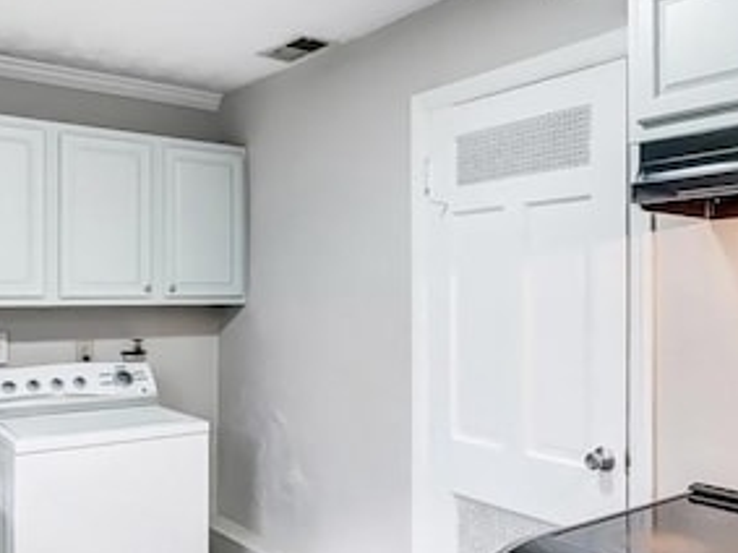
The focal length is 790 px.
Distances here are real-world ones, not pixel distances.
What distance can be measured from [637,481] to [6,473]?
2.00 m

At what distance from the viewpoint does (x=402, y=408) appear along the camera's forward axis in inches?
112

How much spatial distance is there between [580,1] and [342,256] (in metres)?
1.35

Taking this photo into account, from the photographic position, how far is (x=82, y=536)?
8.62 ft

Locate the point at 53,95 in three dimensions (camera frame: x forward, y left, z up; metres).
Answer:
(3.56, 1.44, 0.82)

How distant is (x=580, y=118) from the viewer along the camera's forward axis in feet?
7.42

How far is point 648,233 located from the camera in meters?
2.07

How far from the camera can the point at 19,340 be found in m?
3.42

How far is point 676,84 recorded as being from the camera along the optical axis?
1.62 m

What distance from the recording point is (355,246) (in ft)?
10.1

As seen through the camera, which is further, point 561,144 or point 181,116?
point 181,116

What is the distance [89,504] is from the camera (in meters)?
2.65

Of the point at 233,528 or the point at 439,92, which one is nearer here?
the point at 439,92

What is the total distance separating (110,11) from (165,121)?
112 cm

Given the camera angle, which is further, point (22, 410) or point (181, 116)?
point (181, 116)

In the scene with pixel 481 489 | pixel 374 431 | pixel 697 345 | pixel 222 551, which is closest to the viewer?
pixel 697 345

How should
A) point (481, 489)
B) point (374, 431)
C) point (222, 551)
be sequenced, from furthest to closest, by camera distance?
point (222, 551) → point (374, 431) → point (481, 489)

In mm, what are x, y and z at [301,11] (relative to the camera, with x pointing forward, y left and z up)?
(2777, 242, 927)

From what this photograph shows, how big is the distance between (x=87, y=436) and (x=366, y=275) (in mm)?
1159

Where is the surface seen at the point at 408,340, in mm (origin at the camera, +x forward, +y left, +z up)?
(2814, -136, -230)

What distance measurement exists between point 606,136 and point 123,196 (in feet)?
6.88

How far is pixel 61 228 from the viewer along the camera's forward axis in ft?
10.6

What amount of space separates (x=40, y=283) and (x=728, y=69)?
2.65m
